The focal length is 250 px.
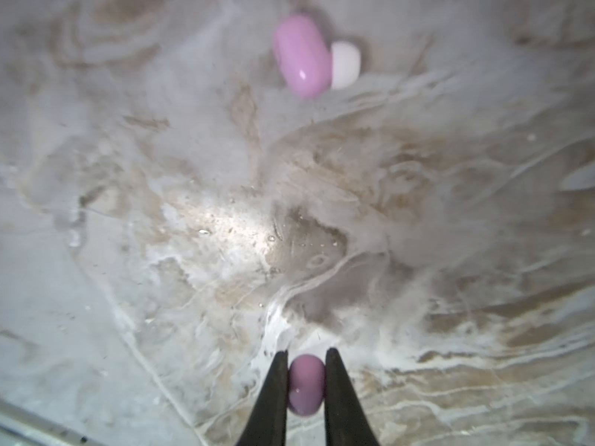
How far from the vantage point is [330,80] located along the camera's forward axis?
0.252 feet

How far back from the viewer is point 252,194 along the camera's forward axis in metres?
0.101

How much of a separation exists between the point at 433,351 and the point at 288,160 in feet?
0.334

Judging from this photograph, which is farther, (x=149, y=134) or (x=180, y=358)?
(x=180, y=358)

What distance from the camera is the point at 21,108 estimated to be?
0.105m

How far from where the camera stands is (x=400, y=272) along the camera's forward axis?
102 mm

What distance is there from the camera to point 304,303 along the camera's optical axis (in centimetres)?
11.3

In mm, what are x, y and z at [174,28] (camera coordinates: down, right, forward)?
(-63, -42, 87)

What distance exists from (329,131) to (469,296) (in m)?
0.085

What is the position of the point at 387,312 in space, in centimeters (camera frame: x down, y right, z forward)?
(3.7, 4.0, 10.8)

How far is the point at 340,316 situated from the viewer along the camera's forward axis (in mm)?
113

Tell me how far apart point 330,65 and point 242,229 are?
6.6 centimetres

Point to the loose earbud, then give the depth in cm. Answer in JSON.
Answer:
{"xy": [299, 54], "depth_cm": 7.2}

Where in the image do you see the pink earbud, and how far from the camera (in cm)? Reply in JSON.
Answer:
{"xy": [305, 384], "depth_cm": 8.2}

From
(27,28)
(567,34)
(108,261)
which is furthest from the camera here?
(108,261)

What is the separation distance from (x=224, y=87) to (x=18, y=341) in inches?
7.16

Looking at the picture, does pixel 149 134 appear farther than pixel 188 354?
No

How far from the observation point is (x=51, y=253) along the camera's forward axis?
0.414 feet

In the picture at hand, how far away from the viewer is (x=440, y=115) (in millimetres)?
83

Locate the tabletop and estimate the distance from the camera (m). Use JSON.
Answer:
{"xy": [457, 193], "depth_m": 0.089}
